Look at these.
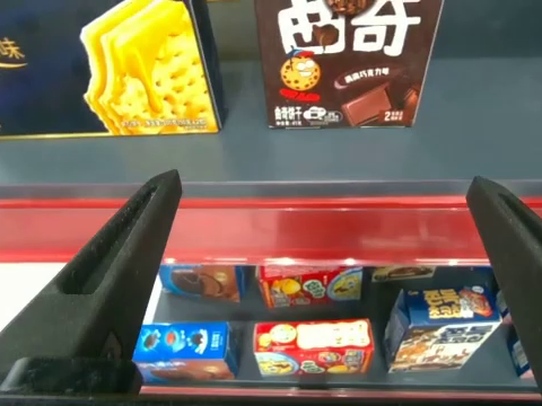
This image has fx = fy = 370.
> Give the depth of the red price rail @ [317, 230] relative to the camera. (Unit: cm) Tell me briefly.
Around 19.0 centimeters.
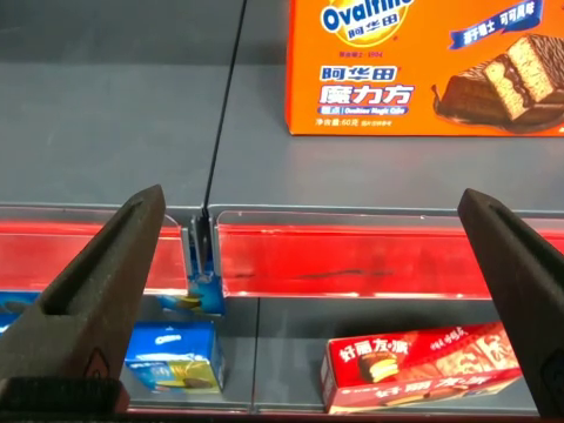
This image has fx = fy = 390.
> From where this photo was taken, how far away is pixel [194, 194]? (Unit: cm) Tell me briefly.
Roughly 20.8 centimeters from the viewpoint.
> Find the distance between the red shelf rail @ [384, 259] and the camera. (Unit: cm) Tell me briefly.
The camera is 20.6 centimeters from the red shelf rail @ [384, 259].
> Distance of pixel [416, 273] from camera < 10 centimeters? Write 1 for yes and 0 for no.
0
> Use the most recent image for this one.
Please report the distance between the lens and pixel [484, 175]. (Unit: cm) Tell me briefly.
The camera is 21.7 centimeters from pixel [484, 175].
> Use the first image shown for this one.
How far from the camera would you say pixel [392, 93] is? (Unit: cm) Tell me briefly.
Close to 19.8 centimeters.
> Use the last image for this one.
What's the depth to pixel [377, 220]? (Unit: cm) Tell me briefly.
Its depth is about 19.9 centimeters.
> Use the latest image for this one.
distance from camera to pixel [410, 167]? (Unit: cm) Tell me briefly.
I'd say 22.0 centimeters.
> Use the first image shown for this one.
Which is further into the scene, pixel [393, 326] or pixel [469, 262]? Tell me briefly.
Pixel [393, 326] lies farther out.
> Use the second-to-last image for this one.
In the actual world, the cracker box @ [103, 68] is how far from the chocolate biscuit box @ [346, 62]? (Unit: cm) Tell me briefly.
Close to 12.7 centimeters.
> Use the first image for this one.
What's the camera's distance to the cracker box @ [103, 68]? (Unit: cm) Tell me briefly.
Estimated at 20.0 centimeters.
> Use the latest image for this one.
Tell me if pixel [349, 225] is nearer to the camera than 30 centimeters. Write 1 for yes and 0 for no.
1
